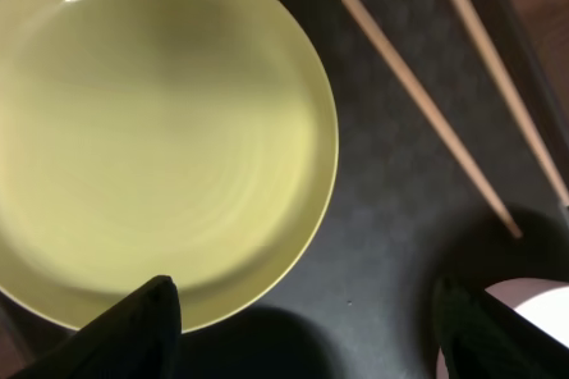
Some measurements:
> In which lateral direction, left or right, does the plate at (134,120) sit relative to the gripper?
left
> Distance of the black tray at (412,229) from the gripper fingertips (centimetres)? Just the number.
14.9
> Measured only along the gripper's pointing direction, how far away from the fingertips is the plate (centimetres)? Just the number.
12.4
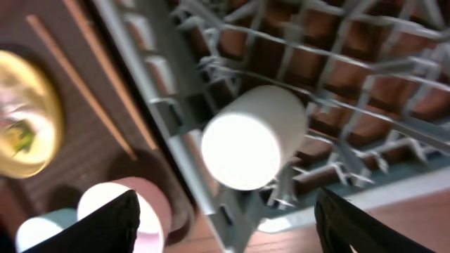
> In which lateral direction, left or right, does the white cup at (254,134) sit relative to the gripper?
right
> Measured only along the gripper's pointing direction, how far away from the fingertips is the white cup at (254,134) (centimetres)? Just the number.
5.6
